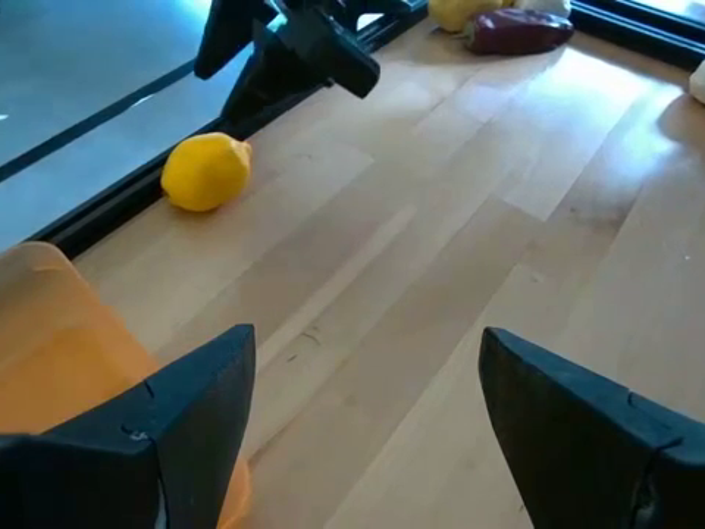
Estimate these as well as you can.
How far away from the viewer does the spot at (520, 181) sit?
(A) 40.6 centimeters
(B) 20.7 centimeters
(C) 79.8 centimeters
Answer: A
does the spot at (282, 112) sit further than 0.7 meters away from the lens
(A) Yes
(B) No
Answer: B
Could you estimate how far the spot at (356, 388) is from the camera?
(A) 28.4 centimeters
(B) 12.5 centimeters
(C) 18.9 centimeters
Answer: A
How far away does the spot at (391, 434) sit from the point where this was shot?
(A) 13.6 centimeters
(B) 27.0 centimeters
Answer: B
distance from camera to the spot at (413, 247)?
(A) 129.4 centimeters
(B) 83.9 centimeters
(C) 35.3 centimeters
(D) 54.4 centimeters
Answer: C
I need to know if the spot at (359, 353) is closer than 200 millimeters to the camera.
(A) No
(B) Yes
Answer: A
